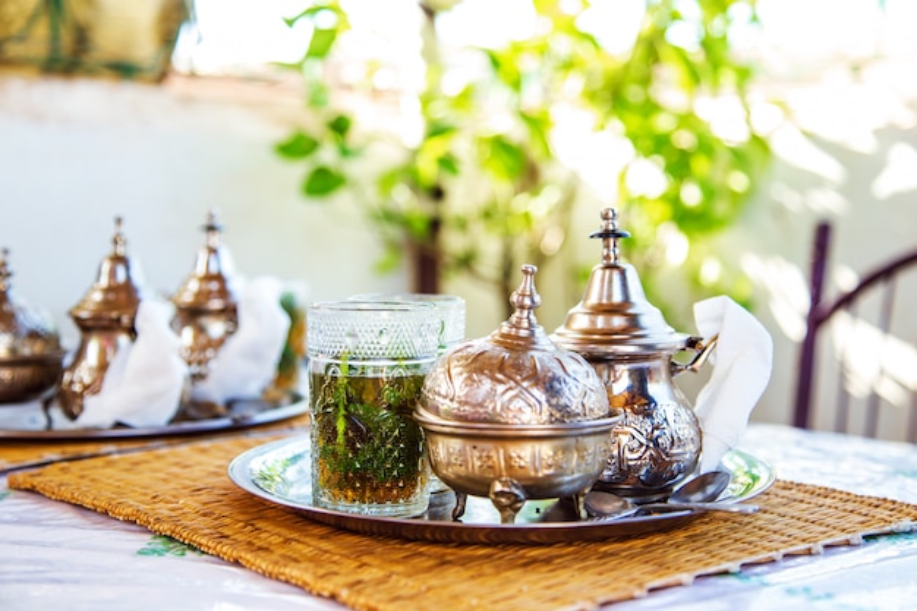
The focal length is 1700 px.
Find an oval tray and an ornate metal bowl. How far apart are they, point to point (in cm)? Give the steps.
Oval tray: pixel (479, 515), depth ≈ 92.5 cm
Ornate metal bowl: pixel (514, 415), depth ≈ 85.2 cm
Offset in the image plane ≈ 6.1 cm
Depth offset = 92.5 - 85.2 = 7.3 cm
Distance = √(offset in the image plane² + depth offset²) = √(6.1² + 7.3²) = 9.5 cm
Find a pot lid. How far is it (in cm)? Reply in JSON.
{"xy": [514, 375], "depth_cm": 86.1}
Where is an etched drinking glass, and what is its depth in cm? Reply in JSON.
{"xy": [369, 405], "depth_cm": 90.8}
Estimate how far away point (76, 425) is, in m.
1.207
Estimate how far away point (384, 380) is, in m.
0.912
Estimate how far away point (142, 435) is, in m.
1.190
